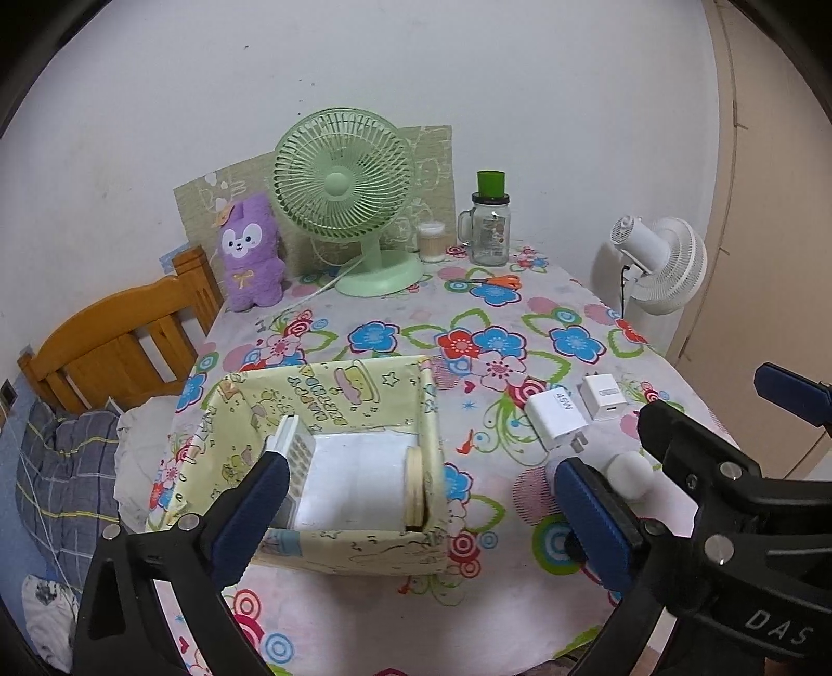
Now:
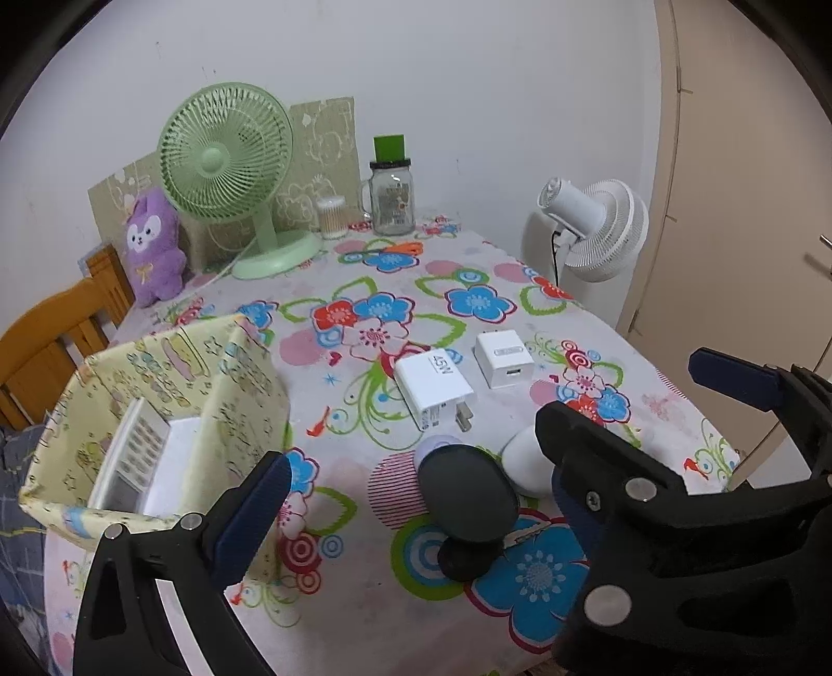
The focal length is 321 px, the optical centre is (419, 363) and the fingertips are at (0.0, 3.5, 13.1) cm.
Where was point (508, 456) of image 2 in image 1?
[610, 473]
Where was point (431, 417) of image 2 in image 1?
[557, 442]
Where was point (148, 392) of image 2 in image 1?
[303, 411]
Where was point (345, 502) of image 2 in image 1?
[496, 506]
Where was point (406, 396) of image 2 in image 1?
[536, 424]
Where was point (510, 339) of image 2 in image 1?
[609, 381]
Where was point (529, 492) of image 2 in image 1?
[626, 500]
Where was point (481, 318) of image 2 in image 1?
[581, 358]
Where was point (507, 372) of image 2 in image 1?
[607, 409]
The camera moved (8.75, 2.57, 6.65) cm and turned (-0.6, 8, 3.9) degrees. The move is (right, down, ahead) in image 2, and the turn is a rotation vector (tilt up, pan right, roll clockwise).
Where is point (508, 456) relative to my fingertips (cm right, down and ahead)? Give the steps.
Same point in image 1: (610, 473)
Lens distortion: too large to triangulate
Depth by eye ~ 19.7 cm
Right of the camera ~ 5.8 cm
Down from the camera ~ 6.0 cm
From the fingertips = (right, down, depth) - fingertips = (5.8, 6.0, 19.7) - (0.0, 3.5, 13.1) = (5.8, 2.5, 6.6) cm
Between the fingers? no
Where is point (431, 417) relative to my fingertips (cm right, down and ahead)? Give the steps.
Same point in image 1: (557, 442)
Lens distortion: too large to triangulate
Depth by eye ~ 23.0 cm
Right of the camera = (x - centre x) * depth / focal length = (431 - 419) * 23.0 / 321 = 0.9 cm
Down from the camera = (y - centre y) * depth / focal length = (417 - 363) * 23.0 / 321 = 3.9 cm
From the fingertips = (right, down, depth) - fingertips = (0.9, 3.9, 23.0) - (0.0, 3.5, 13.1) = (0.9, 0.4, 9.9) cm
Between the fingers? no
